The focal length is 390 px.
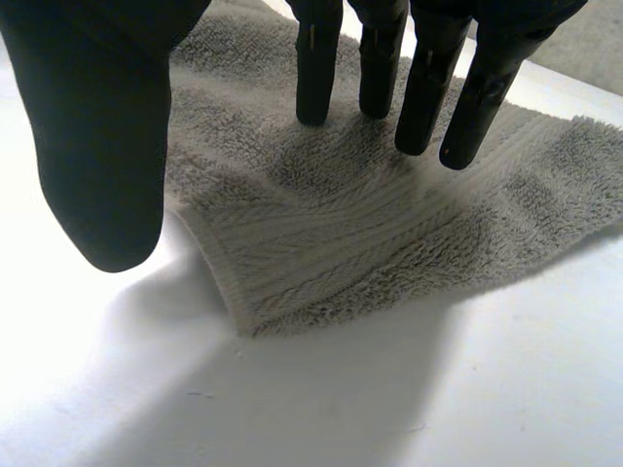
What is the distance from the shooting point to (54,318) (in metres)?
0.183

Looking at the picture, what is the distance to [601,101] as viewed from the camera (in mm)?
558

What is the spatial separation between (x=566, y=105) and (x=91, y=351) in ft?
2.042

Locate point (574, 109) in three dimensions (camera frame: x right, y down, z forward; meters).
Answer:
(0.366, -0.166, 0.521)

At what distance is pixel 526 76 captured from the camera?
0.582m

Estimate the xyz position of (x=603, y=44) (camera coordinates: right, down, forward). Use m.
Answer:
(0.450, -0.284, 0.581)

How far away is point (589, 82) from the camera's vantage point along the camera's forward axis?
606 millimetres

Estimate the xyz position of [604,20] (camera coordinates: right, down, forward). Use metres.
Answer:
(0.443, -0.314, 0.570)

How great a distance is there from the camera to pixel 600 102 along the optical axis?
555 millimetres

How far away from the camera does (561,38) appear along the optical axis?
0.607m

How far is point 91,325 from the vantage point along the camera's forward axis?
0.184m

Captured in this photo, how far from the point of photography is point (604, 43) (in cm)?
57.9

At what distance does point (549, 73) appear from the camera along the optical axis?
0.610 m
